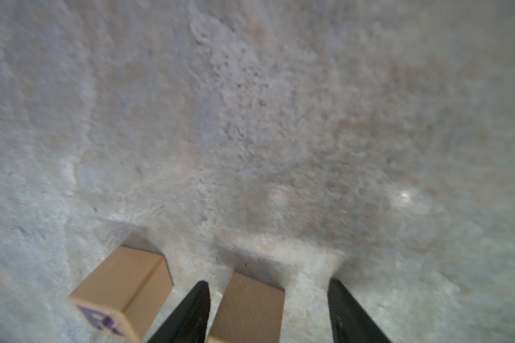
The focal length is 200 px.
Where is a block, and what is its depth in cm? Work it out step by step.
Position in the image: (119, 298)
Edge pixels: (93, 271), (159, 311)
Span in the image = √((159 − 93)² + (311 − 271)²) = 77 px
Actual span ≈ 3.8 cm
Depth = focal length × actual span / span in the image = 200 × 3.8 / 77 = 9.9 cm
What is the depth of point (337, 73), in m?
0.053
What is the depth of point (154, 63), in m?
0.062
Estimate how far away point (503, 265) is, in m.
0.071
